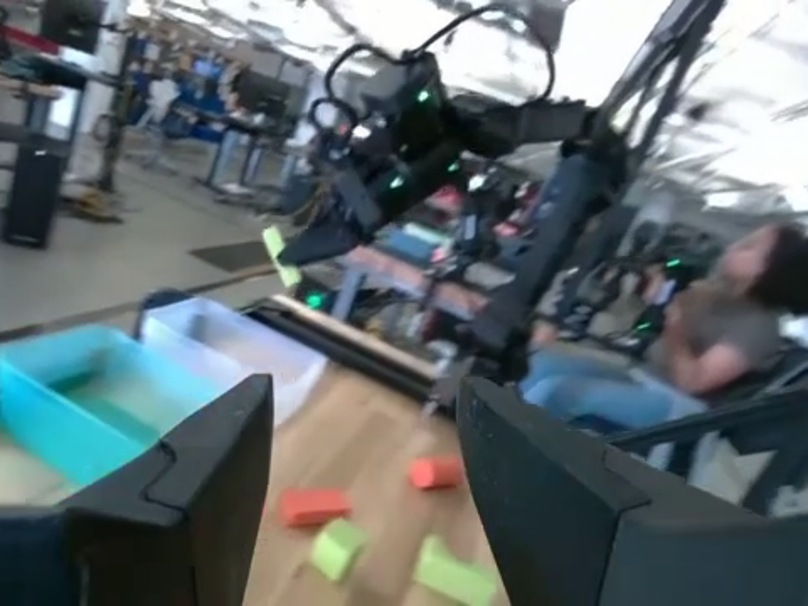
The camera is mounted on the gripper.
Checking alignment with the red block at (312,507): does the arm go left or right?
Left
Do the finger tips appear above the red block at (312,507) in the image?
Yes
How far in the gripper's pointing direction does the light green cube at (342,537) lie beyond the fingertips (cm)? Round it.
Approximately 24 cm
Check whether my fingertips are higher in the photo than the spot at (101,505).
Yes
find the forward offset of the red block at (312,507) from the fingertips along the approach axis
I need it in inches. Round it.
Approximately 11 in
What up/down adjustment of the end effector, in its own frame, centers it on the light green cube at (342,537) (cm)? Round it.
Down 26 cm
